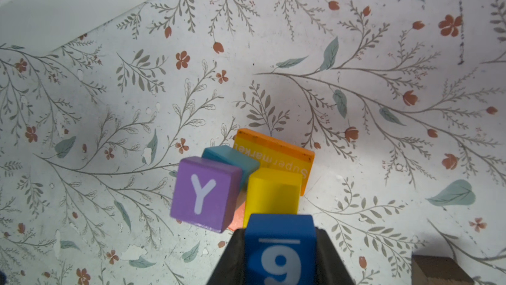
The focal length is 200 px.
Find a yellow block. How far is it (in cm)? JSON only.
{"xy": [273, 189], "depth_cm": 11.1}
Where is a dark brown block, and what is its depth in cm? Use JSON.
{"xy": [443, 284], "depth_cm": 14.1}
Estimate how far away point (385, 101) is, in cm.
16.9
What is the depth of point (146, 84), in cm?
20.8
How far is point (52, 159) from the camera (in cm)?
23.0
